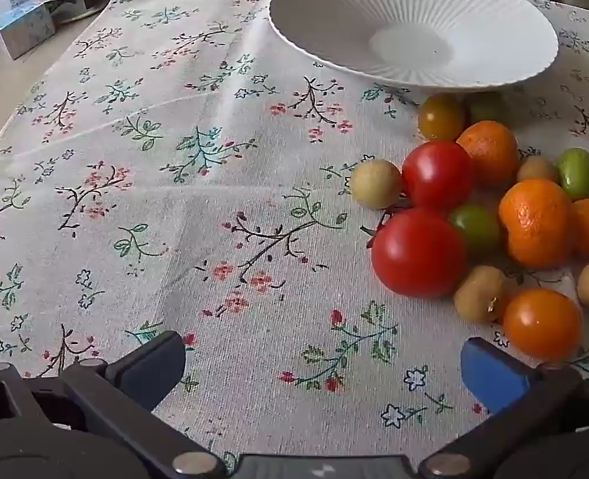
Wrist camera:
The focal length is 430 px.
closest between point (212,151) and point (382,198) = Point (382,198)
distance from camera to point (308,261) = 20.3 centimetres
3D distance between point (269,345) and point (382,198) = 8.7 centimetres
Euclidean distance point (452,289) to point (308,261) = 6.8 centimetres
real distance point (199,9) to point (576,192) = 35.8 centimetres
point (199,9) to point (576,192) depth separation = 17.3 centimetres
